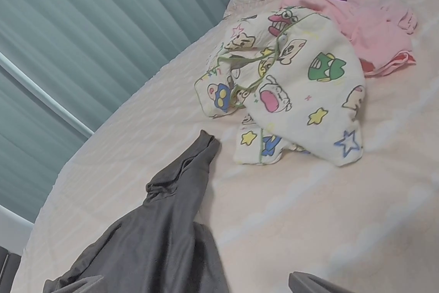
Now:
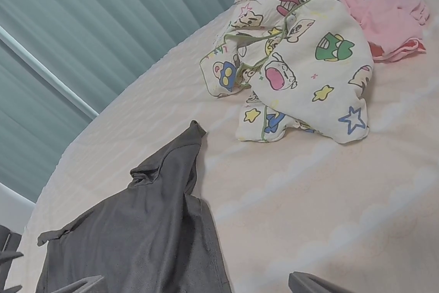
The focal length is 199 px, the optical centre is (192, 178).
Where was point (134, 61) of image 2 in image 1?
[127, 79]
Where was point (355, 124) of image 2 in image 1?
[350, 147]
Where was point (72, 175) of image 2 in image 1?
[70, 197]
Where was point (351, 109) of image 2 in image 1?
[346, 133]
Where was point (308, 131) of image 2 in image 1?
[304, 153]
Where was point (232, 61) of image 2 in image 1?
[226, 82]
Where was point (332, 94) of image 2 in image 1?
[327, 118]
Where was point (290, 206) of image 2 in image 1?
[290, 229]
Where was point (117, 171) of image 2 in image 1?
[116, 194]
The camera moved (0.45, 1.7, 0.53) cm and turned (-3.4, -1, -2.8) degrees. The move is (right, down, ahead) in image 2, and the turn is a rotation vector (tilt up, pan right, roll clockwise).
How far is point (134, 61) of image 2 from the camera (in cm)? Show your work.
In image 1: (127, 79)
Lens distortion: too large to triangulate
Estimated depth ~ 130.6 cm
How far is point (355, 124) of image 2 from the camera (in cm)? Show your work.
In image 1: (350, 147)
Lens distortion: too large to triangulate
Estimated depth ~ 14.4 cm
